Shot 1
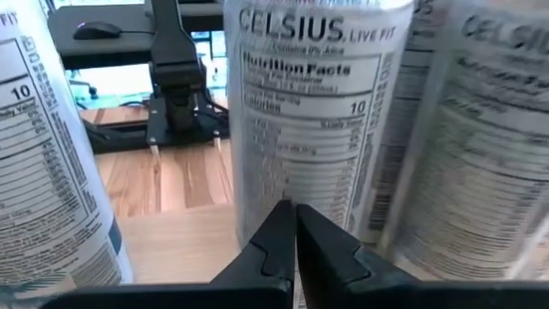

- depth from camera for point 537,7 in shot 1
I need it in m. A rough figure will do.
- 0.08 m
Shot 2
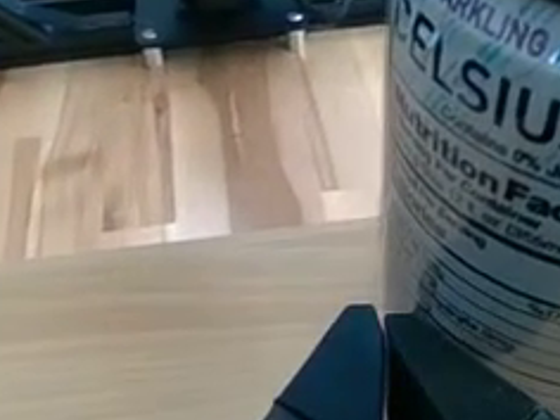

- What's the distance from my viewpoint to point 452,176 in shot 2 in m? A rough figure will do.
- 0.09 m
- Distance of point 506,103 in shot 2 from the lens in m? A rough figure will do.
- 0.08 m
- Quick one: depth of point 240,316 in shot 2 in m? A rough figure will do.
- 0.24 m
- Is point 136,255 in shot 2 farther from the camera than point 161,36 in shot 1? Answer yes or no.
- No
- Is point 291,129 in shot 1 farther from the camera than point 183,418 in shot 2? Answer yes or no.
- No
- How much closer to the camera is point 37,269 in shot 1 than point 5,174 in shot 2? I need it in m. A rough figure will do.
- 0.39 m
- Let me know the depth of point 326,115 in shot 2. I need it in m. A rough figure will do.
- 0.53 m
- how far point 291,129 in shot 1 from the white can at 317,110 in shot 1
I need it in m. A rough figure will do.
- 0.01 m
